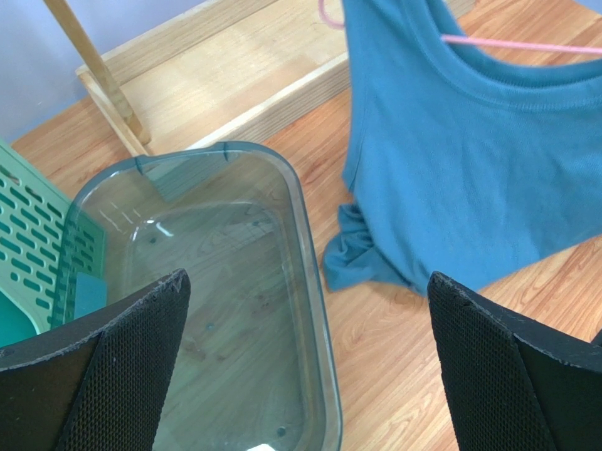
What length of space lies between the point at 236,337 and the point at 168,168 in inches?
8.08

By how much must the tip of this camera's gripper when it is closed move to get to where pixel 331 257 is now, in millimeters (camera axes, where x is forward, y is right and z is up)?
(303, 31, -15)

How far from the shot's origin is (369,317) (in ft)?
1.468

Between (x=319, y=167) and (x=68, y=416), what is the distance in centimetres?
48.1

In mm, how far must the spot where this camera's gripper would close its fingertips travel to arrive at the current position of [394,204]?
279

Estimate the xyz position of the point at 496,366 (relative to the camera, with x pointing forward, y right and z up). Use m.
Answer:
(0.092, 0.045, -0.033)

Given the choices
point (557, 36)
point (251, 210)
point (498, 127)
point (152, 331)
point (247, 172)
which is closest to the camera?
point (152, 331)

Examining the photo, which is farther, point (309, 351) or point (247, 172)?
point (247, 172)

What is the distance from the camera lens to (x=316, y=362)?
14.12 inches

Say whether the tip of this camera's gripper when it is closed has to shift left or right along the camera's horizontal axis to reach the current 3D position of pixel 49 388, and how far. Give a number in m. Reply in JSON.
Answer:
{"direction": "left", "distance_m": 0.046}

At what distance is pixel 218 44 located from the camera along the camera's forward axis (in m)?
0.646

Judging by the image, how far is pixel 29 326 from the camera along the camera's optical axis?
360mm

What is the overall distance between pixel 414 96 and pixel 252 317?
0.934 ft

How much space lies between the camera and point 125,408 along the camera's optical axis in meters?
0.098

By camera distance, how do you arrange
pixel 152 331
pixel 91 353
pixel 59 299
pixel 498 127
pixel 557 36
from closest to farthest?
pixel 91 353 → pixel 152 331 → pixel 498 127 → pixel 59 299 → pixel 557 36

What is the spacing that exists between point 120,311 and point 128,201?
41.8 cm

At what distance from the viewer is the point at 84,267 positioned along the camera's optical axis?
0.447m

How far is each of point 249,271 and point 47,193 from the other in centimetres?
22.3

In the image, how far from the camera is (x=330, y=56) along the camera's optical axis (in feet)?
2.027

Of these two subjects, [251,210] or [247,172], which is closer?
[247,172]

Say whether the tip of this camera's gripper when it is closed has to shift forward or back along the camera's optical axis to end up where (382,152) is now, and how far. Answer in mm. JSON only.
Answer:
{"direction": "forward", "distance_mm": 246}

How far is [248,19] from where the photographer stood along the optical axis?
2.186 ft

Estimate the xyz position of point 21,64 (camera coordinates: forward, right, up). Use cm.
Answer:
(54.2, -37.0, 21.3)

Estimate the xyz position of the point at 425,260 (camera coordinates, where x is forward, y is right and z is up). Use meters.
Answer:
(0.412, 0.127, -0.035)

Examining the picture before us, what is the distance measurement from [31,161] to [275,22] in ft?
1.379

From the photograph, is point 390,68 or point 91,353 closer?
point 91,353

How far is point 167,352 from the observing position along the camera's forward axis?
0.126 metres
